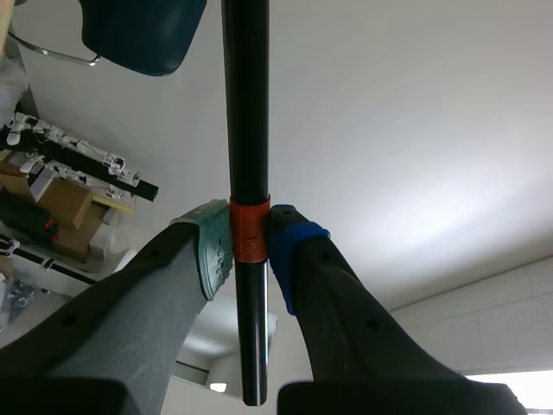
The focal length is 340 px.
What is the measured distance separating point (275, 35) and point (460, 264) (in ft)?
4.95

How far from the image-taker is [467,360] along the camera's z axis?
1.74 meters

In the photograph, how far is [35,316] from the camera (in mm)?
2065

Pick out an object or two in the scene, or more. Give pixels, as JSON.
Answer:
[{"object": "orange band", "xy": [250, 226]}]

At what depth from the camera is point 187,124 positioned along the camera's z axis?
148.3 cm

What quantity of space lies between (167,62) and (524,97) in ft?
3.54

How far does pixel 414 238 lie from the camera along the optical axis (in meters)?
1.74

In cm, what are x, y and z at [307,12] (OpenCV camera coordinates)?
(7.6, -57.6, 100.0)

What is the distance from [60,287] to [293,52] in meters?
1.97

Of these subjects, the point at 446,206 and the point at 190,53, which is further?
the point at 446,206

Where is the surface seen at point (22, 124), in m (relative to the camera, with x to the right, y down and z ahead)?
(-1.144, -0.360, 1.474)

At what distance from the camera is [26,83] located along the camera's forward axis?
147.9 cm

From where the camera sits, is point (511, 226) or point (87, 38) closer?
point (87, 38)

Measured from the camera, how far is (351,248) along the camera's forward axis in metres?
1.96

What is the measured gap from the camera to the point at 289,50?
43.64 inches

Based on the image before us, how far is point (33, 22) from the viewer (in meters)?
1.25

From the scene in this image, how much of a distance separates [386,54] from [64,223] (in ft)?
6.63

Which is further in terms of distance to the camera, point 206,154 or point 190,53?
point 206,154
